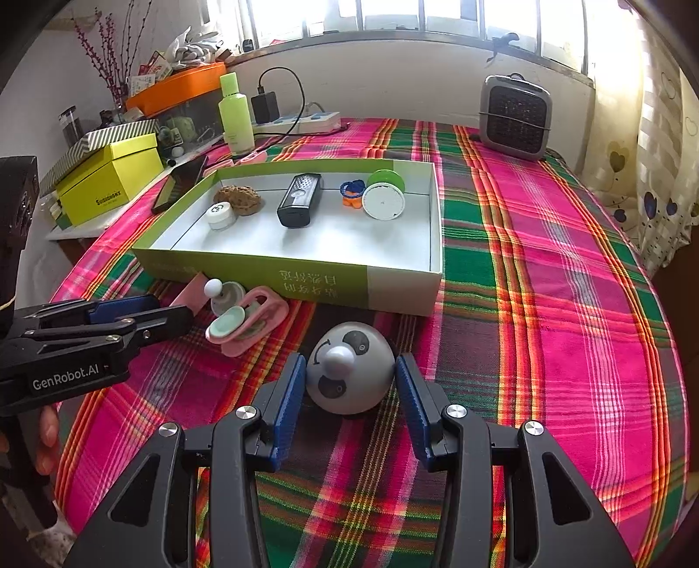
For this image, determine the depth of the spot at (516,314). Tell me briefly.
The camera is separated from the spot at (516,314) by 14.5cm.
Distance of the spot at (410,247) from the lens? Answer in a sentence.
The estimated depth of the spot at (410,247) from the camera is 19.0cm.
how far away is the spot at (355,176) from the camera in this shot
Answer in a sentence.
The distance between the camera and the spot at (355,176) comes out to 23.8cm.
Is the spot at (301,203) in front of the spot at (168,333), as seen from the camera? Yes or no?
No.
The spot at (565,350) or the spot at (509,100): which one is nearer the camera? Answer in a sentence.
The nearer to the camera, of the spot at (565,350) and the spot at (509,100), is the spot at (565,350).
